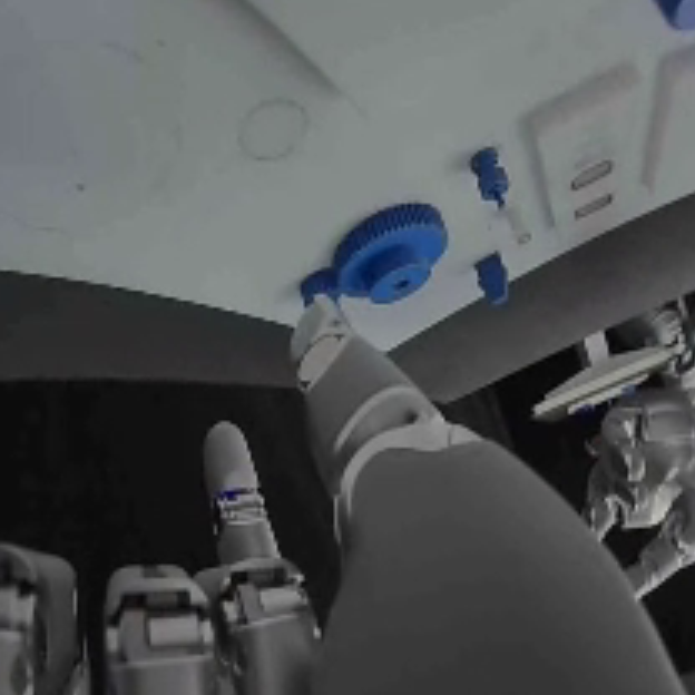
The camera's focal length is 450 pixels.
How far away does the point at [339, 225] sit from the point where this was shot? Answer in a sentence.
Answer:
The depth of the point at [339, 225] is 8.5 inches.
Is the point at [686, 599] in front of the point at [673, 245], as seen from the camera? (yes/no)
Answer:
no
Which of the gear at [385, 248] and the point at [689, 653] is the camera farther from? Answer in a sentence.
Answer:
From the camera's viewpoint, the farther of the gear at [385, 248] and the point at [689, 653] is the point at [689, 653].
